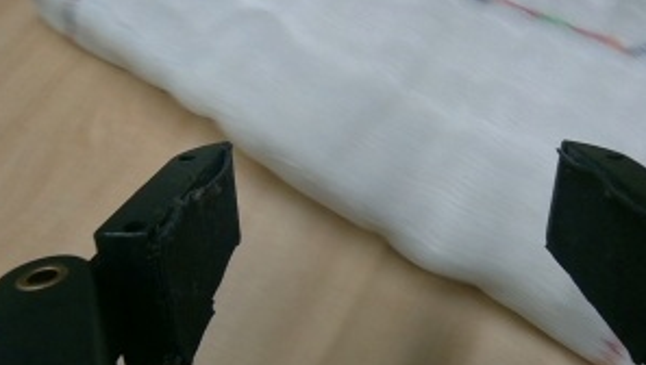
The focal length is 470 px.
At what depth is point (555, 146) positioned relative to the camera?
15.8cm

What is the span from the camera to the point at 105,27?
19.1 cm

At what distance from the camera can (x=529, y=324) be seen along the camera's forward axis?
0.443ft

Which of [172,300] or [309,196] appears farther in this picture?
[309,196]

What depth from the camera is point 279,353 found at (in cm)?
13.9

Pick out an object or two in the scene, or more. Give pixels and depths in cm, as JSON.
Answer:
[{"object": "cloth", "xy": [425, 87], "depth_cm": 17.0}]

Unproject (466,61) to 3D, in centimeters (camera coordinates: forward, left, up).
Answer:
(17.5, -5.5, 4.6)

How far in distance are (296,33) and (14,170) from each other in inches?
4.46

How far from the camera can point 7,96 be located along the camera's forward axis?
194 mm

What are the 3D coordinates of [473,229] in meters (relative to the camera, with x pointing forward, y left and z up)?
(0.148, -0.048, -0.015)

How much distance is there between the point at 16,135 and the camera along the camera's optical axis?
0.185m

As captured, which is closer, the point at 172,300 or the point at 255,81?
the point at 172,300

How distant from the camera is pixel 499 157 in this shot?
15.8 cm

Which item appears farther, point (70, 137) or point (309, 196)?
point (70, 137)

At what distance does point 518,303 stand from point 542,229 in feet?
0.085

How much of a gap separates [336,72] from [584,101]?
92mm

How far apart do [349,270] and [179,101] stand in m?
0.090

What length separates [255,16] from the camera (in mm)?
190
